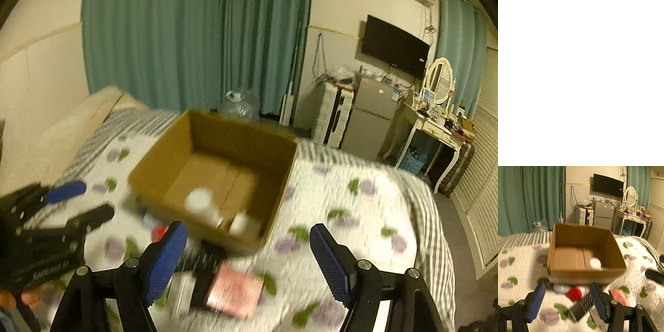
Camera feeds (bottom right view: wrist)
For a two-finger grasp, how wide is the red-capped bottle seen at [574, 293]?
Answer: 47 mm.
